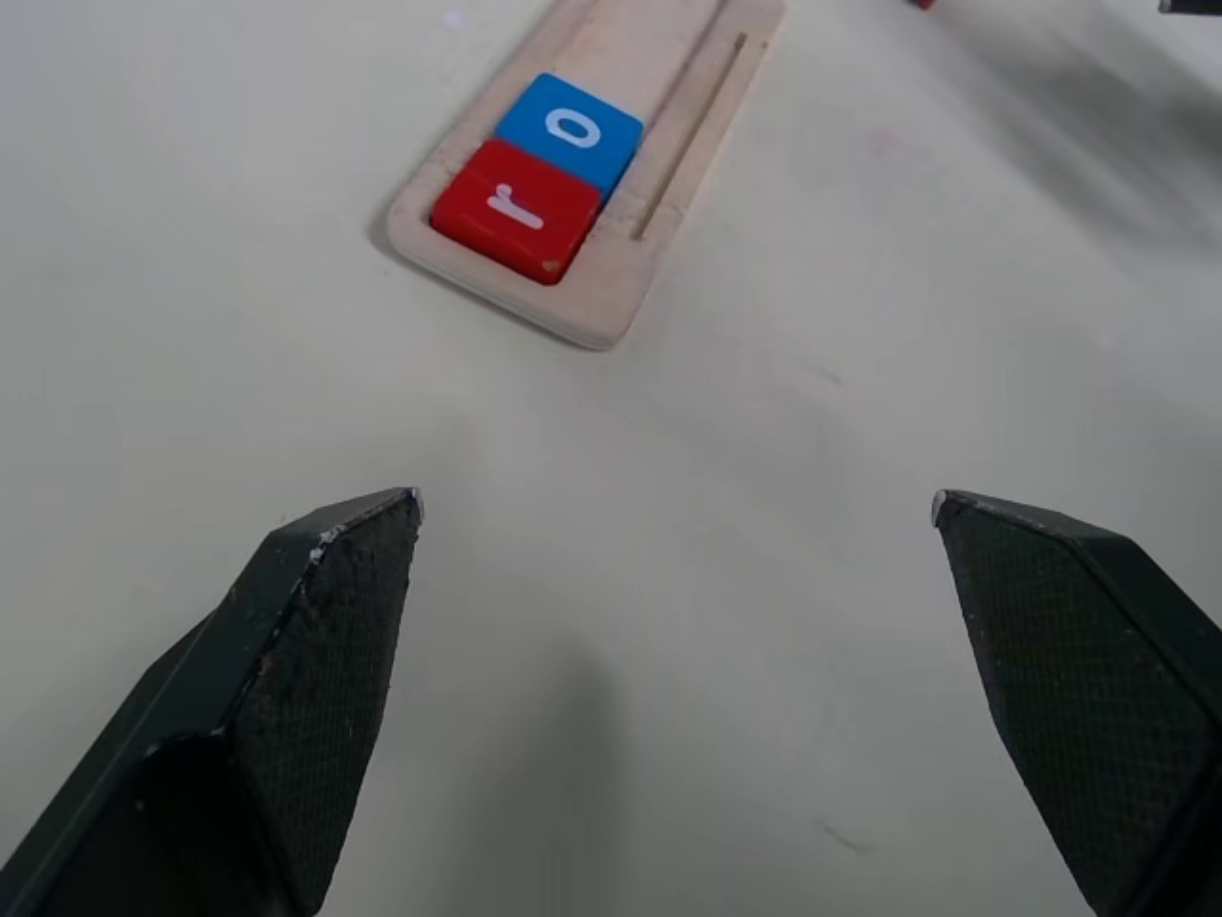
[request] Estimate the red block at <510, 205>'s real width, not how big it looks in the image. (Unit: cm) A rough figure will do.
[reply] approx. 3 cm
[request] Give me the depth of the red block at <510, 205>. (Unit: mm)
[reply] approx. 167 mm
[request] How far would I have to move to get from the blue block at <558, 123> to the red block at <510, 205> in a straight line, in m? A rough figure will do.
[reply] approx. 0.03 m
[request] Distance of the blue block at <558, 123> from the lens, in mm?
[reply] approx. 185 mm
